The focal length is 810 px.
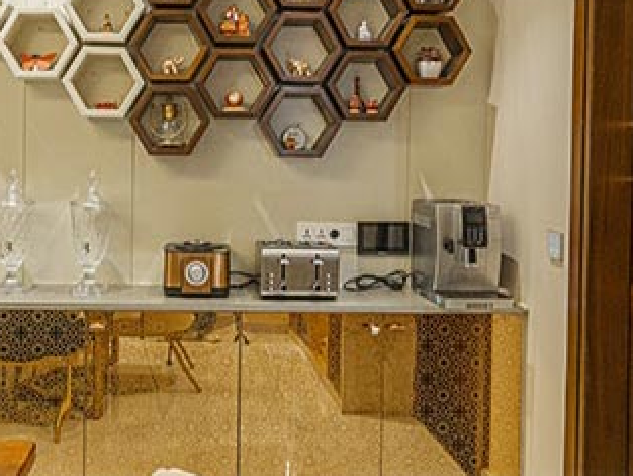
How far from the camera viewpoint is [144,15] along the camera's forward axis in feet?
9.54

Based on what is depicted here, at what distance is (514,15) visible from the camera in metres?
3.12

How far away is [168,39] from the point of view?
311 cm

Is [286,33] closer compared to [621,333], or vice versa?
[621,333]

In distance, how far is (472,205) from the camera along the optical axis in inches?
119

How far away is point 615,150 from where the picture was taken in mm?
2603

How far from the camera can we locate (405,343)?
297cm

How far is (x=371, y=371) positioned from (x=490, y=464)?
22.1 inches

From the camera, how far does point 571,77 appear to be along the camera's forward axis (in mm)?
2672

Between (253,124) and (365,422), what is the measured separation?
1187mm

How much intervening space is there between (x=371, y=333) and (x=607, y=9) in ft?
4.27

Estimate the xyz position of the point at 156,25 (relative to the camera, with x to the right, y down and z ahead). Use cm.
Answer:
(-62, -83, 306)

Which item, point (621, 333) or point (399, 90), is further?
point (399, 90)

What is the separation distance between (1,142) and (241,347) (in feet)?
4.05

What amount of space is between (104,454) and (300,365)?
2.46 feet

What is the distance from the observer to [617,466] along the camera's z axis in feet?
8.90

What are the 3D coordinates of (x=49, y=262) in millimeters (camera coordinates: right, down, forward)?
(-1052, 95, 3118)

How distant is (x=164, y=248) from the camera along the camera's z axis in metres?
3.08

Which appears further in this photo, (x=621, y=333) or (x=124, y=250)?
(x=124, y=250)

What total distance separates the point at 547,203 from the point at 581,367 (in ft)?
1.79

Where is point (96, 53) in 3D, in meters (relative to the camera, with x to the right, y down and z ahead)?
(-0.84, -0.70, 2.96)
